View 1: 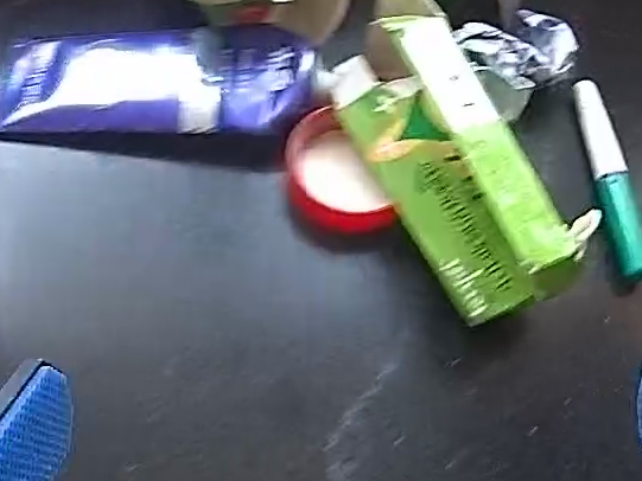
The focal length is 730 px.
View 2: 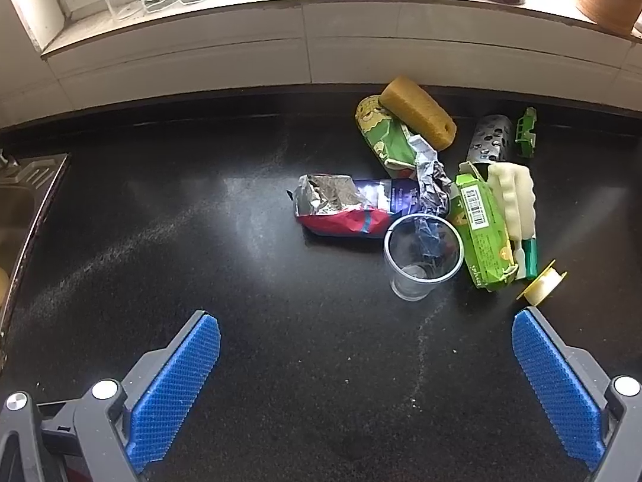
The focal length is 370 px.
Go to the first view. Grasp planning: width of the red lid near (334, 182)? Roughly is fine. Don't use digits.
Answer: Three centimetres
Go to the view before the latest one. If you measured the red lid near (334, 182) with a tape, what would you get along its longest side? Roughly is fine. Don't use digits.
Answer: Five centimetres
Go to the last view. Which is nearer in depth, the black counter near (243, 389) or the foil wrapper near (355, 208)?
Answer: The black counter
